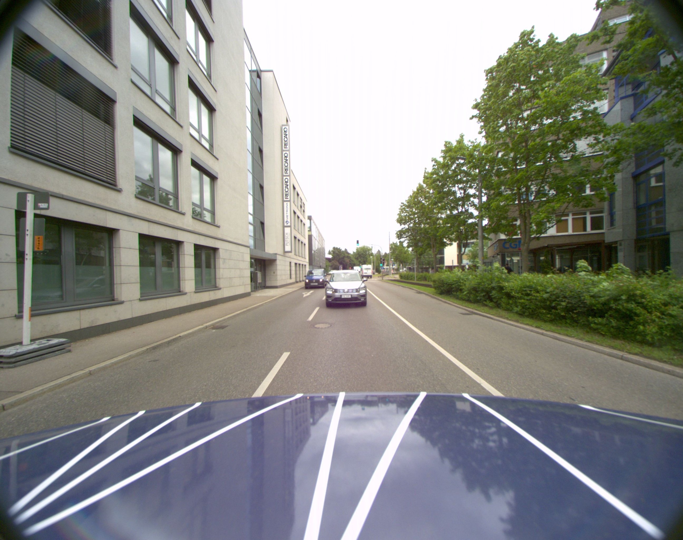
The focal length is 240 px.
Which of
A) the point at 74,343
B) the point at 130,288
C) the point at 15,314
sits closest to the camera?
the point at 15,314

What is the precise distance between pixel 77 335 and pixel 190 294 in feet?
13.6

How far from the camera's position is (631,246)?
58.3 ft

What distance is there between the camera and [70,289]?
5591 mm

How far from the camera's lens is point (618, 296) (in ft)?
15.2

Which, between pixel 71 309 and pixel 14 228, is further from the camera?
pixel 71 309

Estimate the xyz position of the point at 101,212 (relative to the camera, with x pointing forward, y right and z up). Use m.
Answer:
(6.09, -6.12, 1.52)

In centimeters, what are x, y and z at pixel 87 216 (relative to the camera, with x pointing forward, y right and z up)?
(581, -618, 135)

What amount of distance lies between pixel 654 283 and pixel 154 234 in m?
16.9

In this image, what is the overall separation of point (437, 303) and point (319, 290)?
36.3ft

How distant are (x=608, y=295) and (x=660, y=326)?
0.80m

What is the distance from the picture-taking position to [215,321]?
8428 millimetres

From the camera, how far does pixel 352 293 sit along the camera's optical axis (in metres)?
10.0

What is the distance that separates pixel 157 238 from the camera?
8010mm

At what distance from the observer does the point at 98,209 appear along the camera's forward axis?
607 centimetres

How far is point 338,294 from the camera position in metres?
10.2

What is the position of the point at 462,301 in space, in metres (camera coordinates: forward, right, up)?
(11.30, 5.62, -1.34)

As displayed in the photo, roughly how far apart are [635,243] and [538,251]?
5.50 metres

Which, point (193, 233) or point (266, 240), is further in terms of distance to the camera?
point (266, 240)

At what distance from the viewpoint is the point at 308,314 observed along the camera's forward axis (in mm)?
9691

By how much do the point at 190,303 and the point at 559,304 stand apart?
39.9 ft

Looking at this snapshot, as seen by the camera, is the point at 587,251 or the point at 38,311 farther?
the point at 587,251

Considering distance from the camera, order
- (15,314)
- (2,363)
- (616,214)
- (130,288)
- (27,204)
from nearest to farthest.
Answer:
(2,363) → (27,204) → (15,314) → (130,288) → (616,214)
